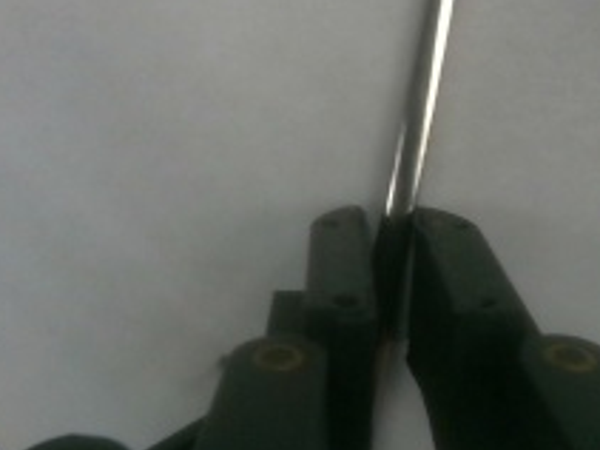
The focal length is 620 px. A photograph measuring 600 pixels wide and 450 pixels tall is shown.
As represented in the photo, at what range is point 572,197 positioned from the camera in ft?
0.348

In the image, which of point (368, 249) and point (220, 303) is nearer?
point (368, 249)

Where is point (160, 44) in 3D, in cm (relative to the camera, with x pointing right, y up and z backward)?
(-2.4, 3.1, -10.7)

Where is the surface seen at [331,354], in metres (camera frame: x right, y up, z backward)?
(0.004, -0.014, -0.069)

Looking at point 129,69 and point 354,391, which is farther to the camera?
point 129,69

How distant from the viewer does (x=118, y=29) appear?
10.7 cm

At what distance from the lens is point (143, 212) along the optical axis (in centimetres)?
11.3

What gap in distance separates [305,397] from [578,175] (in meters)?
0.072

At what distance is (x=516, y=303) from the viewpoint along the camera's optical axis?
6.9 centimetres

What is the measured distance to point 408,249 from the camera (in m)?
0.096

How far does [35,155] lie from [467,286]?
0.263 ft

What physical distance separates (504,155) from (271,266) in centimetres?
4.6

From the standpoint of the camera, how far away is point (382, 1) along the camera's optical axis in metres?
0.103

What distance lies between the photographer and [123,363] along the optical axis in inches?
4.66

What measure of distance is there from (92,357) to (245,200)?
0.138 ft

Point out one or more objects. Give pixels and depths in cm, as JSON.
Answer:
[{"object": "white desk", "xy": [18, 86], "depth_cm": 11.0}, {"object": "thin metal rod", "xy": [430, 44], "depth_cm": 10.3}]

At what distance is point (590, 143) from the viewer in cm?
10.4

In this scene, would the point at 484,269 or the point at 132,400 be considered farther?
the point at 132,400
